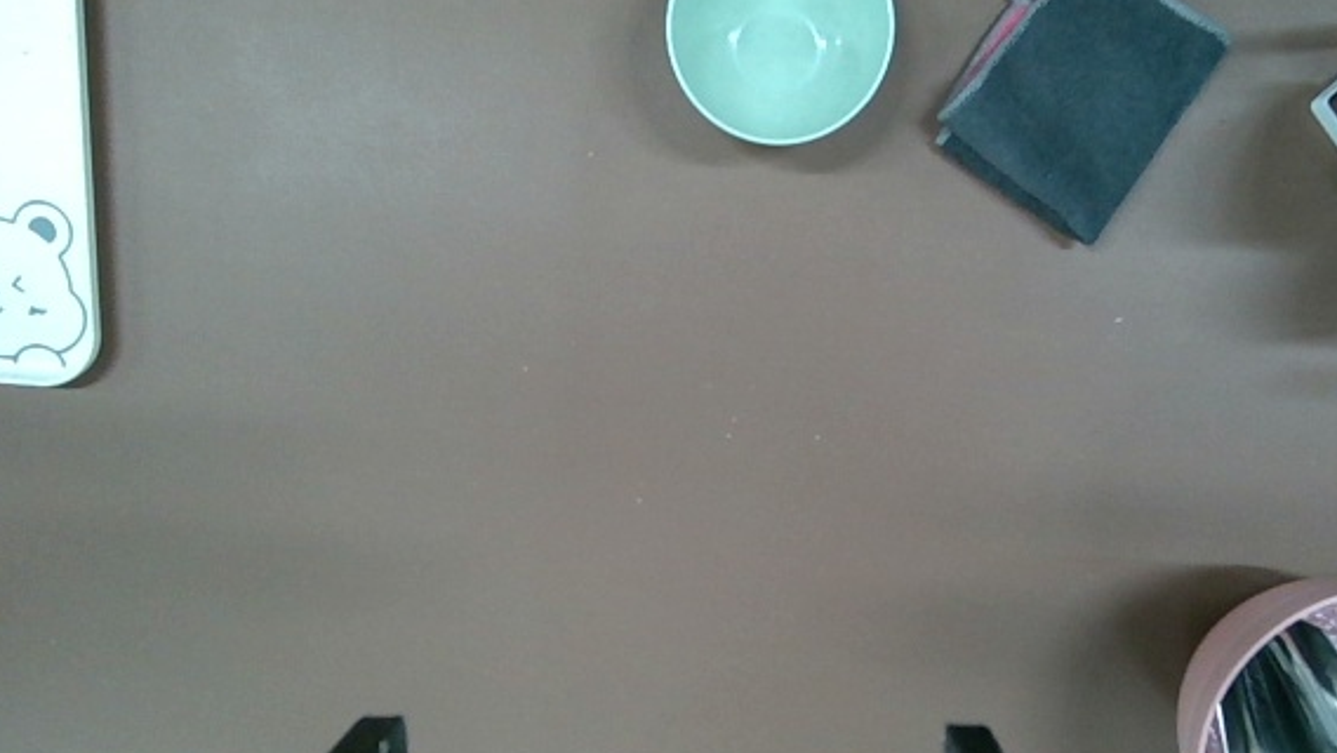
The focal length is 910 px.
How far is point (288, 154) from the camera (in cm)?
54.4
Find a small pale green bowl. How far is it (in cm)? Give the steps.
Position in the image: (780, 3)
Opposite edges: (667, 25), (893, 25)
Size in the image = 893 - 667 = 226 px
True size ≈ 12.1 cm
Distance = focal length × true size / size in the image = 910 × 12.1 / 226 = 48.7 cm
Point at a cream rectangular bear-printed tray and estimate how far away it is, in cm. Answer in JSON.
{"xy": [38, 175], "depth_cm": 54.1}
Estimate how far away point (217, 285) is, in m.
0.56
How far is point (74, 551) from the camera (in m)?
0.58
